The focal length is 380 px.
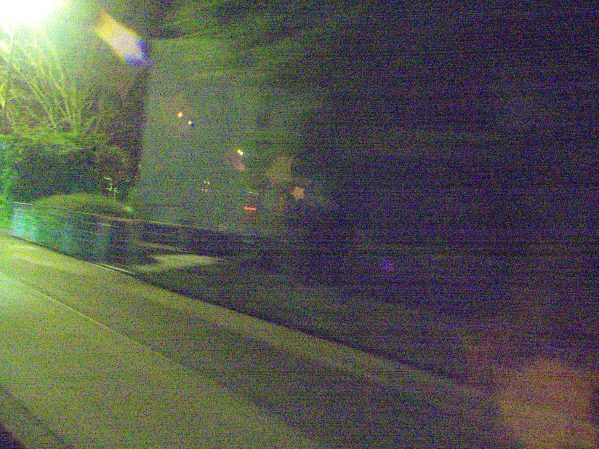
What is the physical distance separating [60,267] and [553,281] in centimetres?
893

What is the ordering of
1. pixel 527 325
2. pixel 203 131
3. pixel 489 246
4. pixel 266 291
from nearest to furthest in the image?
pixel 527 325, pixel 266 291, pixel 489 246, pixel 203 131

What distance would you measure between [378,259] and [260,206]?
439 cm

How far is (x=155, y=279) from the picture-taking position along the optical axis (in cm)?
734

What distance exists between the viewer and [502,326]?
555cm

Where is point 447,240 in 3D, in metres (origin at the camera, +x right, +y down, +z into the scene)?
(5.67, 0.58, 14.06)

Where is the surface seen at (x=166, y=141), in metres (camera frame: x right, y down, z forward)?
(-4.80, -2.90, 14.15)

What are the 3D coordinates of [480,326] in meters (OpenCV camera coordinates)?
(2.84, 1.53, 5.67)

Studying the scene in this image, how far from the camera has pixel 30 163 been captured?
16.7 m

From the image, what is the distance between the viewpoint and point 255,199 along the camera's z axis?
13.0 meters

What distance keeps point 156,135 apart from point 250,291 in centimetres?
971

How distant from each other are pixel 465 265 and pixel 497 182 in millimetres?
2733

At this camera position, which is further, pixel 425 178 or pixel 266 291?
pixel 425 178

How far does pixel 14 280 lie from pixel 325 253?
559 cm

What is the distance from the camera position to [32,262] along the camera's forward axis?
822cm

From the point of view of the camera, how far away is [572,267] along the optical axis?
518cm

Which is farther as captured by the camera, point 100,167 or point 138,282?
point 100,167

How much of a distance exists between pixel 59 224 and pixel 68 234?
683mm

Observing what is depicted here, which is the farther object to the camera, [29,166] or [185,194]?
[29,166]

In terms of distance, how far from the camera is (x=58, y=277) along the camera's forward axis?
271 inches

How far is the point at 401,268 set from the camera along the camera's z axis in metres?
11.8

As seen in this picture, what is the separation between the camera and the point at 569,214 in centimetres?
519

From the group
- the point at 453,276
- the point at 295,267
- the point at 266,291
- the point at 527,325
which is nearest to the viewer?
the point at 527,325
